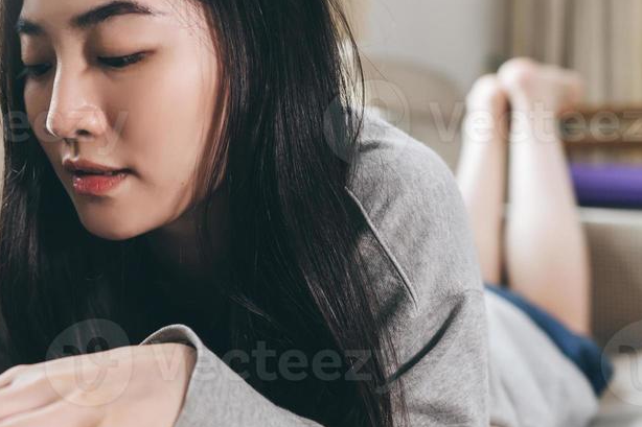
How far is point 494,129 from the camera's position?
190 centimetres

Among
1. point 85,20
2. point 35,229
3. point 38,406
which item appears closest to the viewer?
point 38,406

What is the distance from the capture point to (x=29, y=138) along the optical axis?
781mm

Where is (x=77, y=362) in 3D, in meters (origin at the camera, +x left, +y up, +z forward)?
(0.12, -0.07, 0.49)

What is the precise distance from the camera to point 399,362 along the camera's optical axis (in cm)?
67

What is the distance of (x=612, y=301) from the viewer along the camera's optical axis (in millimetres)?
1798

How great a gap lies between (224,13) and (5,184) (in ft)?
0.83

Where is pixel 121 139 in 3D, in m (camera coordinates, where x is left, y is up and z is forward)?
(0.13, 0.05, 0.64)

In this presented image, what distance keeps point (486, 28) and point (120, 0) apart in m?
2.98

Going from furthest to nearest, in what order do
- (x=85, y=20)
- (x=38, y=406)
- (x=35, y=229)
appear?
(x=35, y=229) > (x=85, y=20) > (x=38, y=406)

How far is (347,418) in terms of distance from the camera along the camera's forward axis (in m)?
0.64

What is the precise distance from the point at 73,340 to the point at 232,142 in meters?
0.21

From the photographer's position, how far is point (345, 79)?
762 millimetres

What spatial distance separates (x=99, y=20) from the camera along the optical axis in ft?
2.09

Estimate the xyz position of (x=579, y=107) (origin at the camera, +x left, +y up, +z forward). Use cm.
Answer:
(-64, 27, 272)

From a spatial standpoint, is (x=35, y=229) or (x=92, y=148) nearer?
(x=92, y=148)

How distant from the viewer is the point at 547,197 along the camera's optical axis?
1769 millimetres

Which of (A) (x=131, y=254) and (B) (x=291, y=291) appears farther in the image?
(A) (x=131, y=254)

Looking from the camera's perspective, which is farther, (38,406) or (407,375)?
(407,375)

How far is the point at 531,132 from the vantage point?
187 cm

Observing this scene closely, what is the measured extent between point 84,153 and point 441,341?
255mm

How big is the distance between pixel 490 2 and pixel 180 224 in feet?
9.55

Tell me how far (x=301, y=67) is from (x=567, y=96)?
134cm
